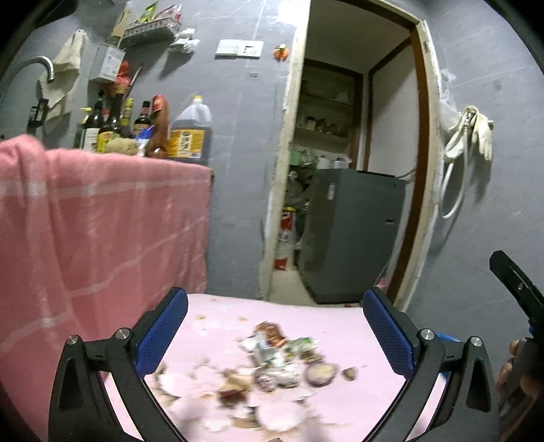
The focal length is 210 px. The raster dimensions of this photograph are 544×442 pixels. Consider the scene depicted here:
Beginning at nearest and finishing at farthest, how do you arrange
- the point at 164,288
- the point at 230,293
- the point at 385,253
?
the point at 164,288, the point at 230,293, the point at 385,253

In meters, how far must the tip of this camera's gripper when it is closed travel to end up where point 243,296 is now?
0.716

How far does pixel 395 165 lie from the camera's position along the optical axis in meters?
1.285

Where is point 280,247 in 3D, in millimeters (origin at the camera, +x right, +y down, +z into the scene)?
(60, 147, 1691)

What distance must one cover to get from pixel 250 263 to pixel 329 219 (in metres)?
0.602

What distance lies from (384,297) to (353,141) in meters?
2.098

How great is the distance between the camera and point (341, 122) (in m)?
1.844

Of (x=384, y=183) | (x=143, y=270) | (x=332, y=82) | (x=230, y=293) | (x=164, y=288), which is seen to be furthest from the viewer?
(x=332, y=82)

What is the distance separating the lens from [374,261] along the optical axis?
121.1 centimetres

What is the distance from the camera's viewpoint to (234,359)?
0.767 feet

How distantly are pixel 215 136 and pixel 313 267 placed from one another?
39.98 inches

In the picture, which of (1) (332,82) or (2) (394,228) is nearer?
(2) (394,228)

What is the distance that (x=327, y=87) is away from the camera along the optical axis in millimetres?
1747

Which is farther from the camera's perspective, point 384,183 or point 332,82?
point 332,82

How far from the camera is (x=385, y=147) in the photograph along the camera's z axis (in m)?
1.425

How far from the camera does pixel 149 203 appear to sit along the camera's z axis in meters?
0.274

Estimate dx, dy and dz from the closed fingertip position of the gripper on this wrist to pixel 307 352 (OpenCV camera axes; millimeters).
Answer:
(48, 137, 123)

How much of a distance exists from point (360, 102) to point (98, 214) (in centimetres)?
227.7

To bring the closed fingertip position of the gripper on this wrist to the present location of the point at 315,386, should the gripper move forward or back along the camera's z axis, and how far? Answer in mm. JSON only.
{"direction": "forward", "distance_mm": 69}

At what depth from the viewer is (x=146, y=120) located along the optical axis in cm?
55.9

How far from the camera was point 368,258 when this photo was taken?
3.943 ft

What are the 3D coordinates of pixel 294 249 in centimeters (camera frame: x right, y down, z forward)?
(17.5, 16.8, 174.0)

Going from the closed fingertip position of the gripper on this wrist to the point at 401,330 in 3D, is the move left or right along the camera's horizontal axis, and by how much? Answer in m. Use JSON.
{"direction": "right", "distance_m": 0.053}

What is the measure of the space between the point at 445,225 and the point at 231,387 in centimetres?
108.2

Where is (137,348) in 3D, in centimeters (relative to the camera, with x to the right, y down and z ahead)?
(-5.0, 4.4, 5.6)

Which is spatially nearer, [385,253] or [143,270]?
[143,270]

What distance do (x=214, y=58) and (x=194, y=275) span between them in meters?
0.774
